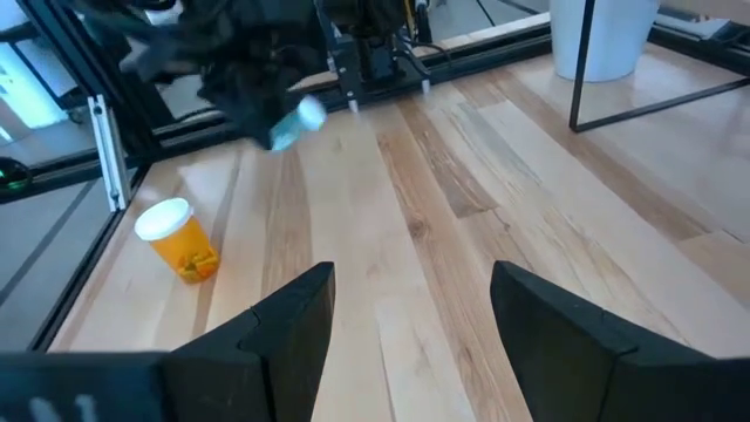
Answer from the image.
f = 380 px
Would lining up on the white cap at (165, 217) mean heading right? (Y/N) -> N
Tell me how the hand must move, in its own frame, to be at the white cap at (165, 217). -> left 18.8 cm / down 5.7 cm / forward 19.3 cm
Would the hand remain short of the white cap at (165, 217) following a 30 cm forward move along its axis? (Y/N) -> N
